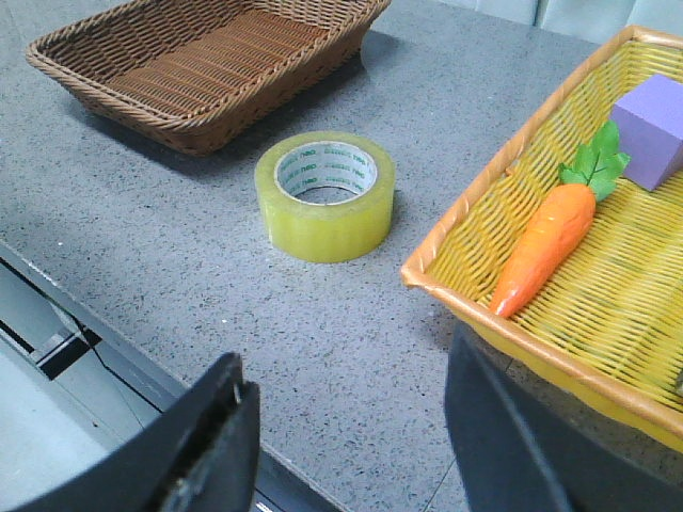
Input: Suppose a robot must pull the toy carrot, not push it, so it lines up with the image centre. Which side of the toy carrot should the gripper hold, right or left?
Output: left
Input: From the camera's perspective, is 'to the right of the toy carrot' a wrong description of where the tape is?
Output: yes
